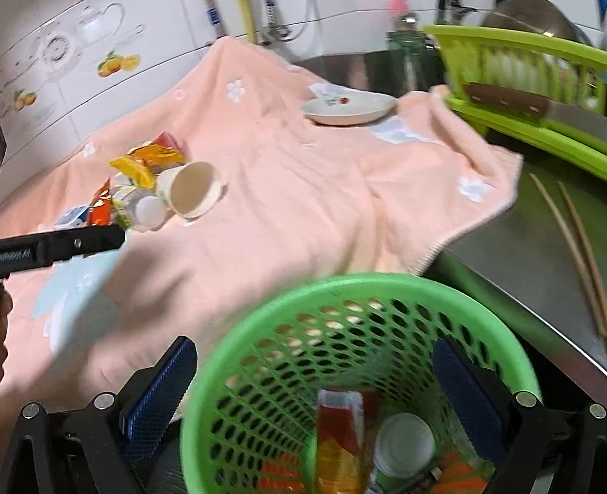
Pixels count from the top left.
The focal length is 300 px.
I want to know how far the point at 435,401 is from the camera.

29.8 cm

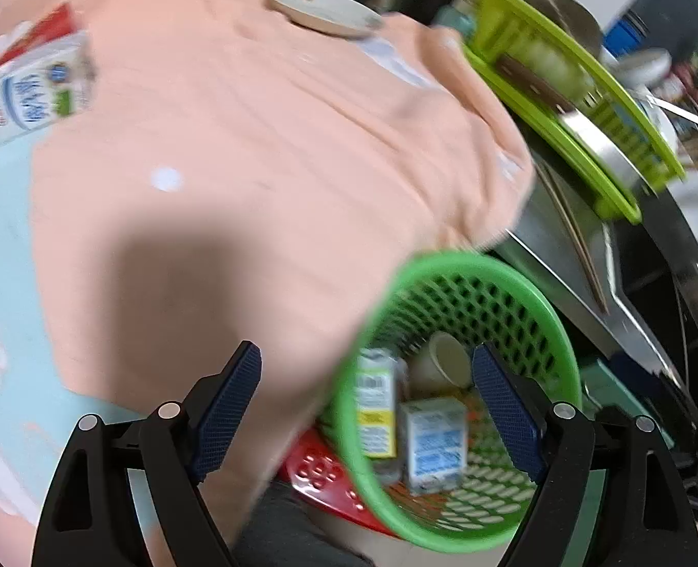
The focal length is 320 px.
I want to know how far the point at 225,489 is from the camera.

12.1 cm

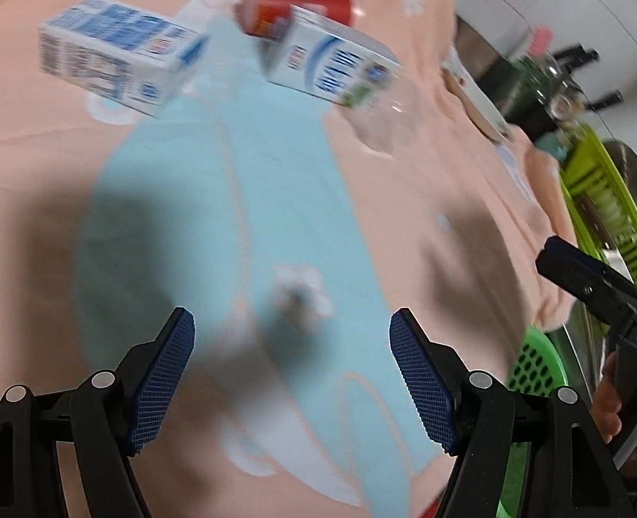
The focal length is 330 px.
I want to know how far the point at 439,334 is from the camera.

22.4 cm

